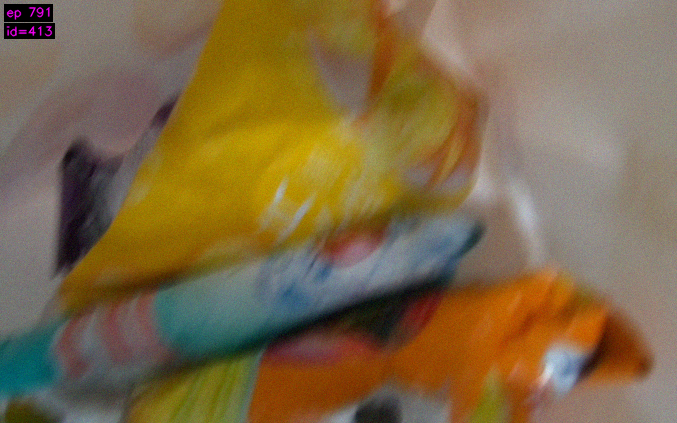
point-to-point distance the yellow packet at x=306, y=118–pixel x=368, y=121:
2 cm
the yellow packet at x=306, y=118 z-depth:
12 cm
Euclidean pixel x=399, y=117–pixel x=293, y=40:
4 cm
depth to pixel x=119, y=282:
12 cm
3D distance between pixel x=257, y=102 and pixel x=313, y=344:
7 cm
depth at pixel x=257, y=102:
11 cm
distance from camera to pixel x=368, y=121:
12 cm
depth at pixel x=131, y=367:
12 cm
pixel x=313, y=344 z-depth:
11 cm
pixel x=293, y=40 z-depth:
11 cm
